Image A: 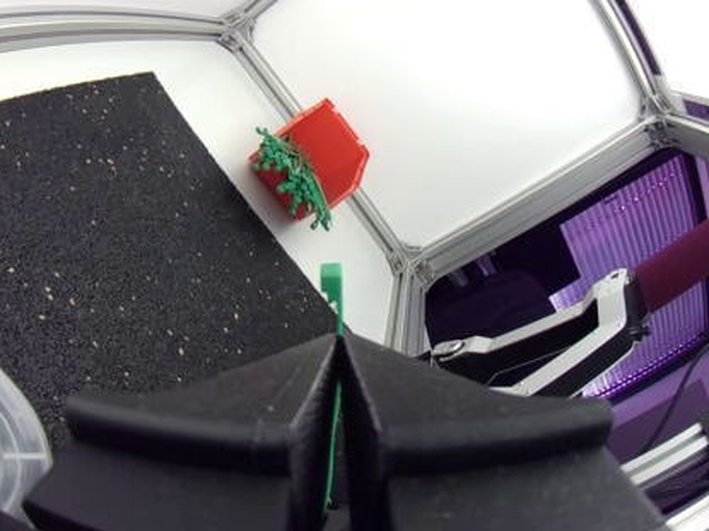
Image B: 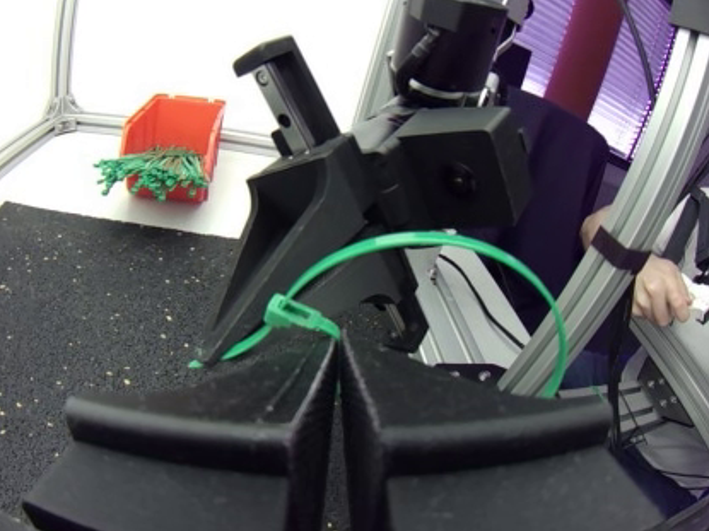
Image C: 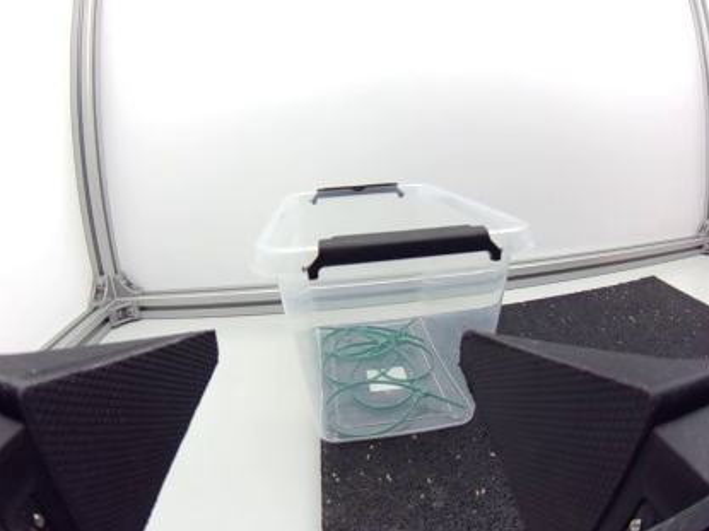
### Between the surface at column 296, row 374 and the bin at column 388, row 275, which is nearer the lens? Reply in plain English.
The bin at column 388, row 275, it seems.

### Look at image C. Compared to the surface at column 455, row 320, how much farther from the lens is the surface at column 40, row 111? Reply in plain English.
Something like 12.3 cm.

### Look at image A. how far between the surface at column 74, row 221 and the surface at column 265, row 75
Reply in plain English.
About 62.4 cm, straight-line.

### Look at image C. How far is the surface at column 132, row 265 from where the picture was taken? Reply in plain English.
Looks like 60.4 cm.

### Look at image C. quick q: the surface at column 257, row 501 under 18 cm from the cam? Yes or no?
No

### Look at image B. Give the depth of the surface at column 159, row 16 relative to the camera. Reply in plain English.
The surface at column 159, row 16 sits about 59.8 cm away.

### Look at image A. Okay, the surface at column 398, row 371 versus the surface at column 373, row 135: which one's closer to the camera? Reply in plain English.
The surface at column 398, row 371, by the look of it.

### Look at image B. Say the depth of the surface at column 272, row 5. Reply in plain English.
Its depth is about 63.6 cm.

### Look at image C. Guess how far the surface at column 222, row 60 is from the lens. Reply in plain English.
The surface at column 222, row 60 sits about 52.1 cm away.

